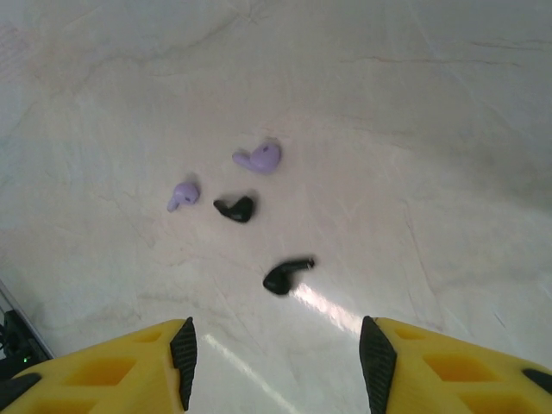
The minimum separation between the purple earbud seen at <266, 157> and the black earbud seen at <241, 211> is 0.016m.
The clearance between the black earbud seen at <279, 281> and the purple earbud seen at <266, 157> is 0.050m.
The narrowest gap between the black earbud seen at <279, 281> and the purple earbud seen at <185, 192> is 0.074m.
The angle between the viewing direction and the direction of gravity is 35 deg.
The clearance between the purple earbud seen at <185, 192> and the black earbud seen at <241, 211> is 0.019m.
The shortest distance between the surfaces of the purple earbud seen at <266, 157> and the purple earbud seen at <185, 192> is 0.041m.
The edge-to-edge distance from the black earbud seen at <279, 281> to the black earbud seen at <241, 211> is 0.031m.
